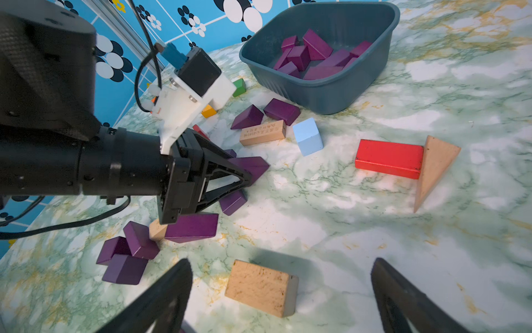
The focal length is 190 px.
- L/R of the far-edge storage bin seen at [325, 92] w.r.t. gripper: right
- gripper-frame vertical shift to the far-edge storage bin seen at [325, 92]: up: 2 inches
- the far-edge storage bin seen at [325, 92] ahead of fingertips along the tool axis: 7 inches
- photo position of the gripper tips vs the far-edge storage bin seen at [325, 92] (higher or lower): lower
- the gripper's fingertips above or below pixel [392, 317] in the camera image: above
